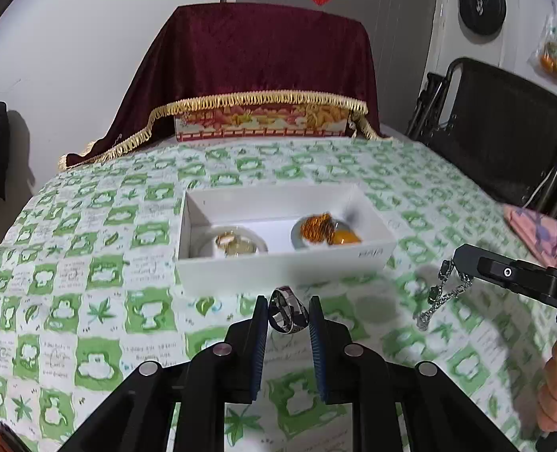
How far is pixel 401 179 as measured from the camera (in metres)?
0.404

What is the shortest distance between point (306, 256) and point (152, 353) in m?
0.137

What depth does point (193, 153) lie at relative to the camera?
1.294 ft

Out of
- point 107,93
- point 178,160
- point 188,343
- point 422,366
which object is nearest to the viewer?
point 422,366

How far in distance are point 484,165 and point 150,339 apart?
861 mm

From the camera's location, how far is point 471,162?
56.4 centimetres

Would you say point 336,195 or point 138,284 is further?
point 336,195

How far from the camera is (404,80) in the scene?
736 mm

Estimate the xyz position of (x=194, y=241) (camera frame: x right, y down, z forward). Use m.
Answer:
(-0.085, 0.015, 0.234)

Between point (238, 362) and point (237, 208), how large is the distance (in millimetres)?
193

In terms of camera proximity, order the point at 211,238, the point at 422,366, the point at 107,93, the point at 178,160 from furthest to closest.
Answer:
the point at 107,93, the point at 178,160, the point at 211,238, the point at 422,366

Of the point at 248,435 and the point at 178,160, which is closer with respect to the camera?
the point at 248,435

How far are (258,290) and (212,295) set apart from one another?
0.038m

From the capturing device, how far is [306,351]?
0.158 metres

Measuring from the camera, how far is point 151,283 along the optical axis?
0.621ft

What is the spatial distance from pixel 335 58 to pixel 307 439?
23.83 inches

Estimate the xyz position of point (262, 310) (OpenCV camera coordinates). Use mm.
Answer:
(-7, 38, 107)

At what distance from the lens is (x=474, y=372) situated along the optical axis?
132mm

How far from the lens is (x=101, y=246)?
21.5 centimetres

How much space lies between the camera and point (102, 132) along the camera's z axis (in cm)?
59.0

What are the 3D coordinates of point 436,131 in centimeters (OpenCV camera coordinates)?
(53.8, -33.8, 67.0)

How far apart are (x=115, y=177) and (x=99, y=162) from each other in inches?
5.19

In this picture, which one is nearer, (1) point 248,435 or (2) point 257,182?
(1) point 248,435
